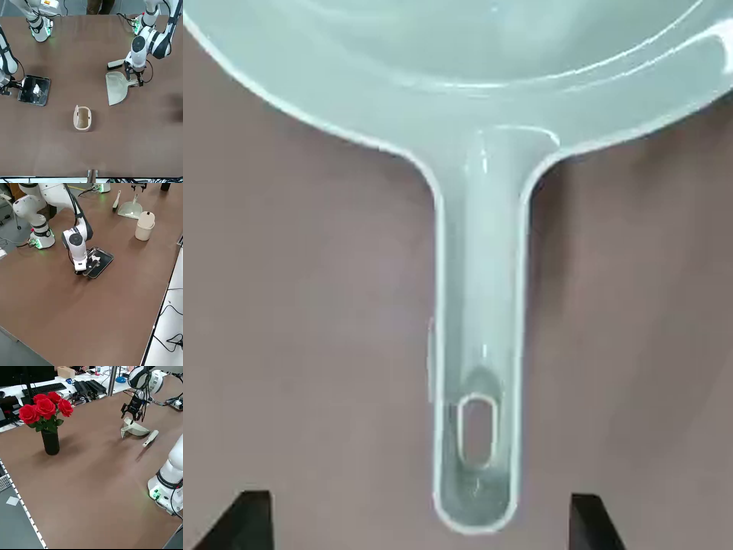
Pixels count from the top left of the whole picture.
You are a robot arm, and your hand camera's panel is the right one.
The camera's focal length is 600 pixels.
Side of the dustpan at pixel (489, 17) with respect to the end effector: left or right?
right
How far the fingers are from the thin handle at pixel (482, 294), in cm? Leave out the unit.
7.3
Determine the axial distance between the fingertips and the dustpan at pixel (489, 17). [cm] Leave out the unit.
7.7
